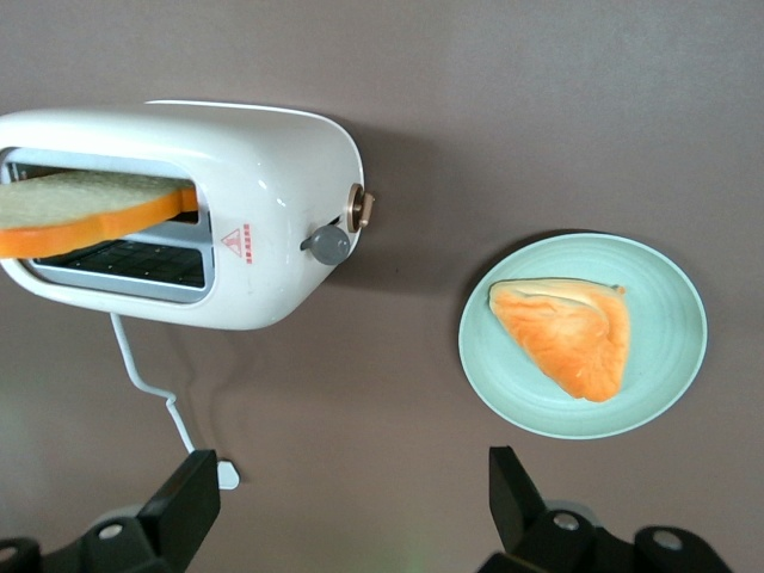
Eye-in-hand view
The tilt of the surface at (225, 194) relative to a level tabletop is 3°.
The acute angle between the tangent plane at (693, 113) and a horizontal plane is 0°.
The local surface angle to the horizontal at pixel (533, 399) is 17°.
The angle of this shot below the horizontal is 65°.
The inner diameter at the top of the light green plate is 0.191 m.
